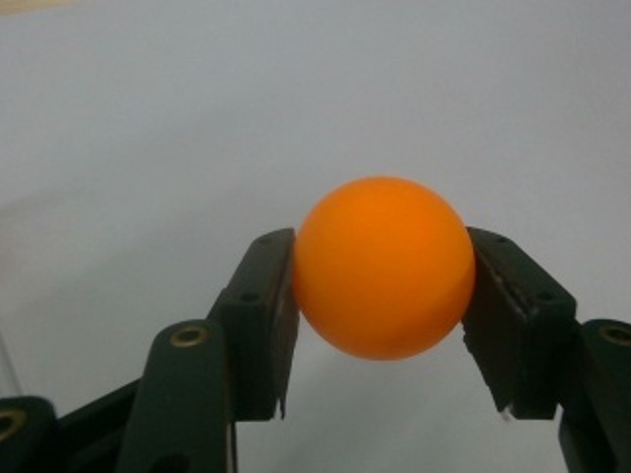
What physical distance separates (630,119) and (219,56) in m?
0.281

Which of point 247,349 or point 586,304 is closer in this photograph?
point 247,349

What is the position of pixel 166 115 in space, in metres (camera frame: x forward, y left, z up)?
(0.229, 0.078, 0.064)

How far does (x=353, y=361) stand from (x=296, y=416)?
0.106ft

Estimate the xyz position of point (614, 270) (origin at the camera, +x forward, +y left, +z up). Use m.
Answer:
(0.224, -0.163, -0.019)

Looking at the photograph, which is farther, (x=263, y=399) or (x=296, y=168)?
(x=296, y=168)

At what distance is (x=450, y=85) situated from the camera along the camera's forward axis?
0.276m

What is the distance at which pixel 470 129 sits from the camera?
26.0 cm

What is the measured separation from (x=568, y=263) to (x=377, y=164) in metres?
0.116

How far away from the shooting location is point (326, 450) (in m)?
0.164

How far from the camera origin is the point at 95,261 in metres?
0.187

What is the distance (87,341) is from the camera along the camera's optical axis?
171 millimetres

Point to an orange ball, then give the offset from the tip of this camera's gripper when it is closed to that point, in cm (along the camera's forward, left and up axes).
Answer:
(383, 267), offset (-4.4, 0.4, 0.3)

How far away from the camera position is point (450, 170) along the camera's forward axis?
241mm

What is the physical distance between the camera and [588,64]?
31.2 cm

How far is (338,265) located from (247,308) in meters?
0.016

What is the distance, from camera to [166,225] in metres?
0.199

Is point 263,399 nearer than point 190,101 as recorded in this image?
Yes
